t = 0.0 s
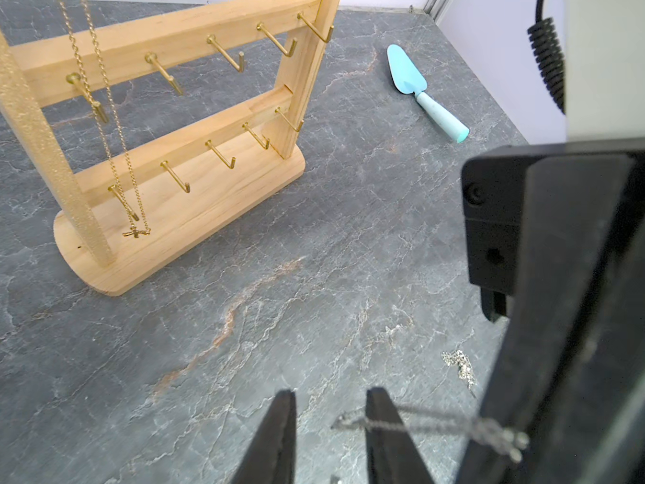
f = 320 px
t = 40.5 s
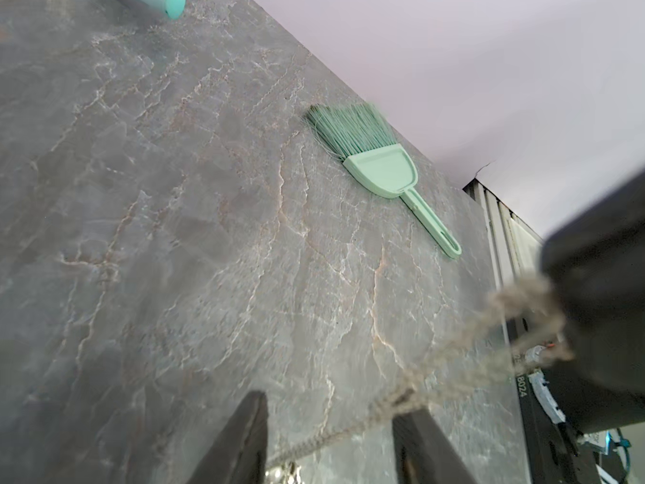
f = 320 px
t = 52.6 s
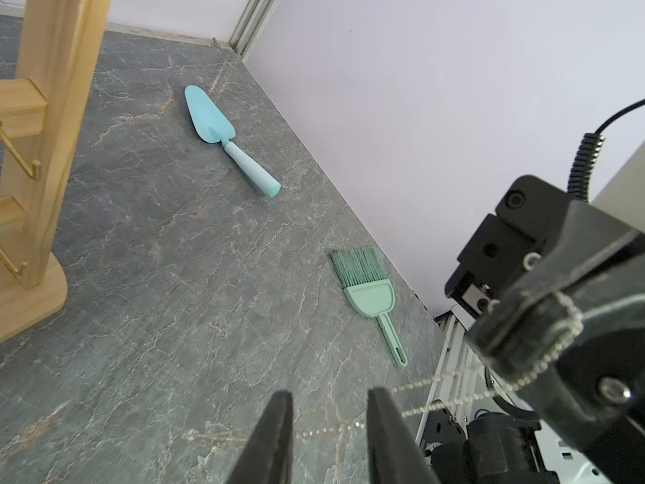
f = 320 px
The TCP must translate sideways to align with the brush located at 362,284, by 6.3 cm right.
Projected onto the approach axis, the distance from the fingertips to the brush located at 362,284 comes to 37.1 cm.
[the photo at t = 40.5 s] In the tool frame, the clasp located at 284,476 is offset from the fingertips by 1.6 cm left, 5.7 cm down and 1.2 cm forward.
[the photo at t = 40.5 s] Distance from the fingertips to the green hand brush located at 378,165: 26.6 cm.
